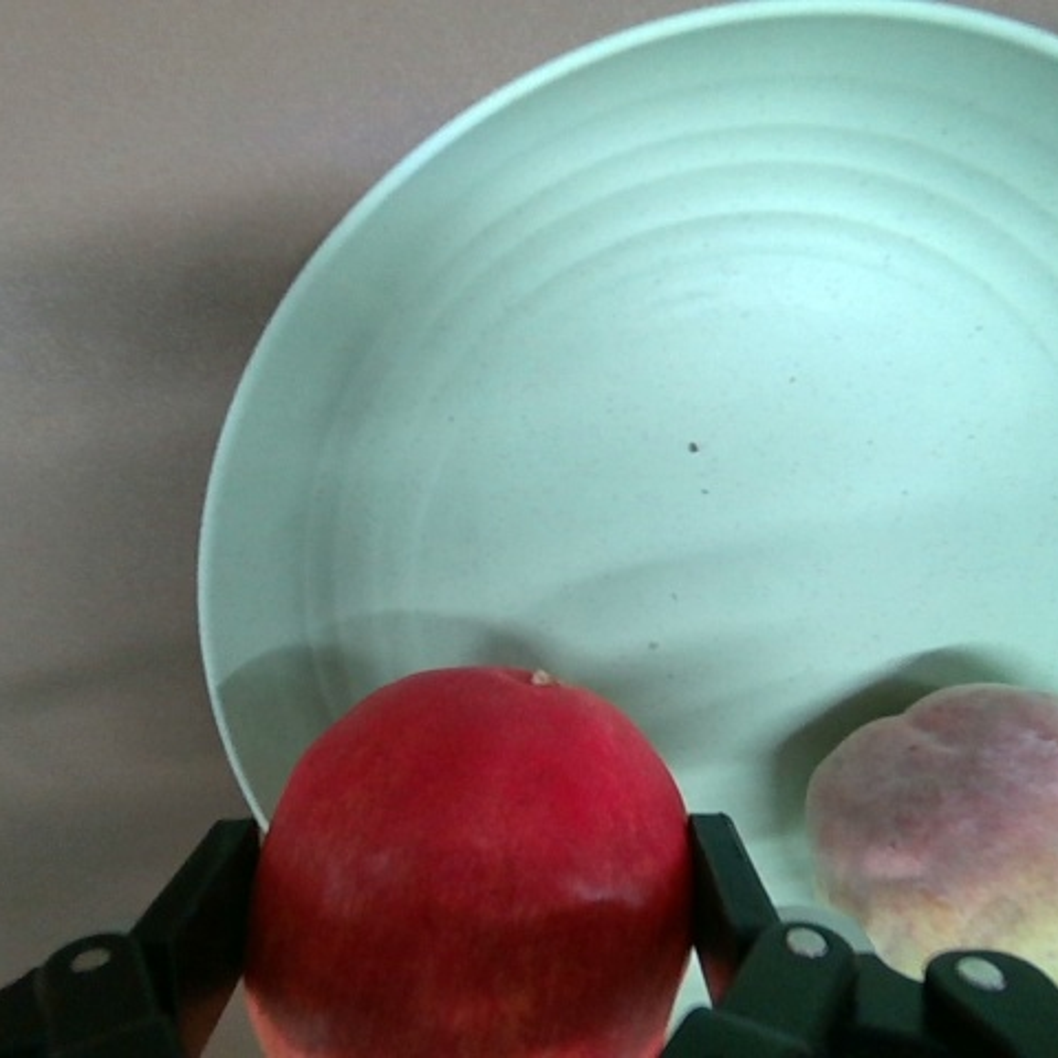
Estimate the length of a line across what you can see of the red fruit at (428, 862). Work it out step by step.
Real span ≈ 6.8 cm
Opposite edges: (261, 862), (688, 862)
Span in the image = 688 − 261 = 427 px
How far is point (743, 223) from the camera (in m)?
0.163
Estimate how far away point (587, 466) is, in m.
0.178
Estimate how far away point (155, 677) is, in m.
0.196
